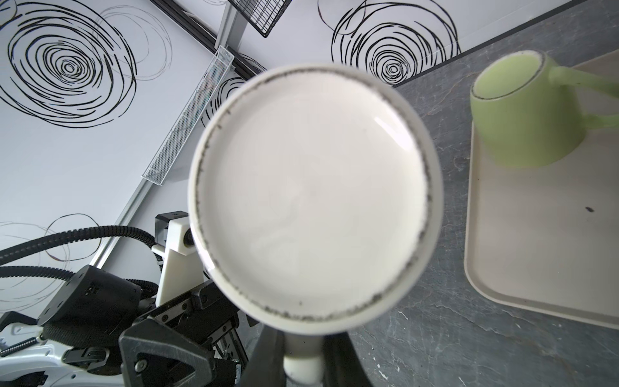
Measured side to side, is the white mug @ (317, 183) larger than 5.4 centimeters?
yes

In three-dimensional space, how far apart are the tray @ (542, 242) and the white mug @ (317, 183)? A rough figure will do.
29 centimeters

